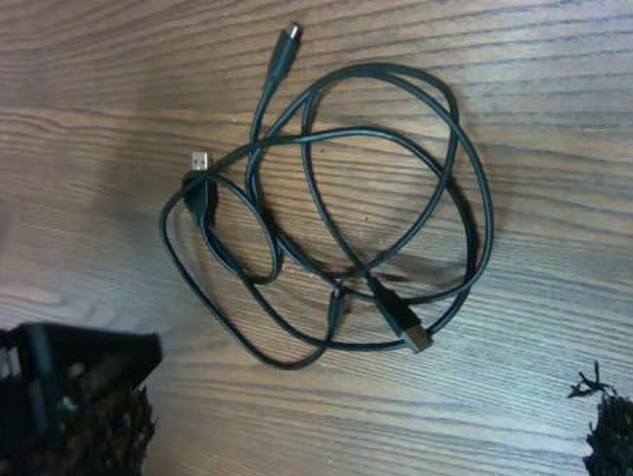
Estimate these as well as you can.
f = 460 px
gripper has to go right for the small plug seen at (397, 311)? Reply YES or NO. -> YES
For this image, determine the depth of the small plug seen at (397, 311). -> About 24 centimetres.
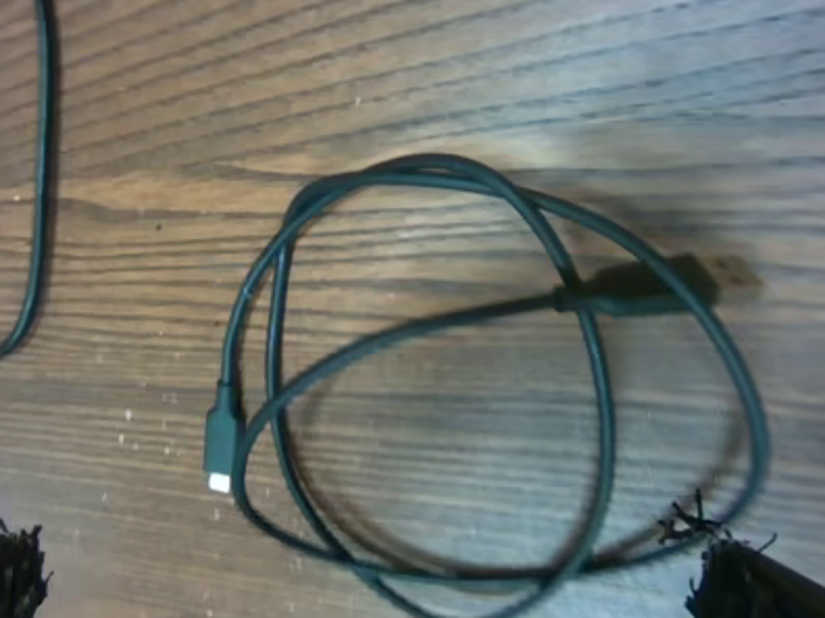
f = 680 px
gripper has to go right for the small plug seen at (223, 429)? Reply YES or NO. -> NO
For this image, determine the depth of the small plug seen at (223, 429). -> About 23 centimetres.
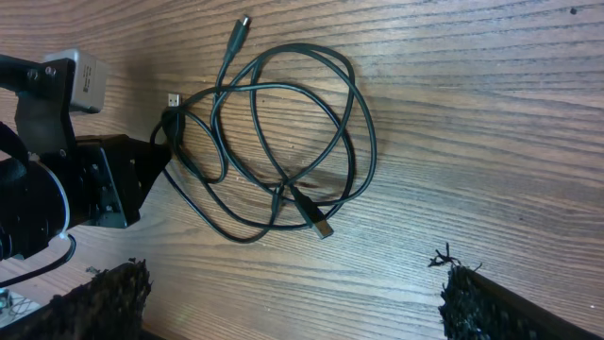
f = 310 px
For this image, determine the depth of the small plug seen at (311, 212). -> About 24 centimetres.
